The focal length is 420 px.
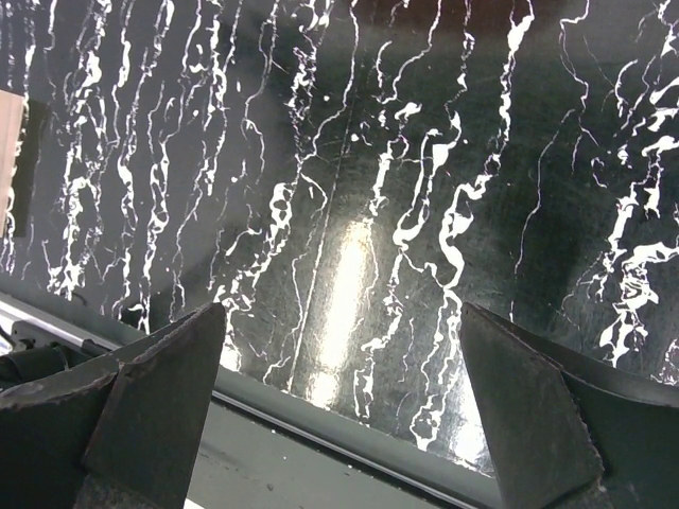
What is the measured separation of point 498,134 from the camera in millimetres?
334

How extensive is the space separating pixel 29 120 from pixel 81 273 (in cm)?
22.5

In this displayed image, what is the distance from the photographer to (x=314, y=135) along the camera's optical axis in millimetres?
395

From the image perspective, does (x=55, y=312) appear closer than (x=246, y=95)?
No

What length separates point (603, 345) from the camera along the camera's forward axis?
311 millimetres

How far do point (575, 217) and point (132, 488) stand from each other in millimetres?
328

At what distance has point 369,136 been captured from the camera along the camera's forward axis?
1.231 ft

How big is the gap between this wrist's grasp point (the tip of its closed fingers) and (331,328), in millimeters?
250

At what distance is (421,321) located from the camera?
36.2 cm

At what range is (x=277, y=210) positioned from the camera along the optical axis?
1.354ft

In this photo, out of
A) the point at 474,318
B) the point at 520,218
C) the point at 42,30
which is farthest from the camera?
the point at 42,30

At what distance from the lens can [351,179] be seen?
15.06 inches

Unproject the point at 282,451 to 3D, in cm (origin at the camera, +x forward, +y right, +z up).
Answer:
(41.6, -6.1, -19.4)

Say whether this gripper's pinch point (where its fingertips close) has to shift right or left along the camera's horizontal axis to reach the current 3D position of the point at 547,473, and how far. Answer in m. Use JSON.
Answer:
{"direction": "right", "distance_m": 0.044}

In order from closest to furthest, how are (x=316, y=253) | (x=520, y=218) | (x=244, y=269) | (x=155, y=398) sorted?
(x=155, y=398), (x=520, y=218), (x=316, y=253), (x=244, y=269)

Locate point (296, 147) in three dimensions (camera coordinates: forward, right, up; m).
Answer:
(0.403, -0.046, 0.108)

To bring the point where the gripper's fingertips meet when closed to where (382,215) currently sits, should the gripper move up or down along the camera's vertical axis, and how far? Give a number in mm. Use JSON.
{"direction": "up", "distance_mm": 58}

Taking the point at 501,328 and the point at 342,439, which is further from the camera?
the point at 342,439

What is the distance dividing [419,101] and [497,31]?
80mm

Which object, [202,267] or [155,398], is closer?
[155,398]

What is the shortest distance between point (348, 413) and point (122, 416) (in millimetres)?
332

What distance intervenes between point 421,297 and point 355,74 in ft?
0.690

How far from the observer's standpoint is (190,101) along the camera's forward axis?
0.450 metres

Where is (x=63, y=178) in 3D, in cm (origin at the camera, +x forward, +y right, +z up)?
(53.0, -36.2, 10.4)

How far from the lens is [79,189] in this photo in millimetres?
520

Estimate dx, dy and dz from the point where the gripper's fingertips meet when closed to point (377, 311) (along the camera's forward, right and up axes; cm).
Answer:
(22.8, 3.2, -2.8)

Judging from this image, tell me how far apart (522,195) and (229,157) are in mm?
286
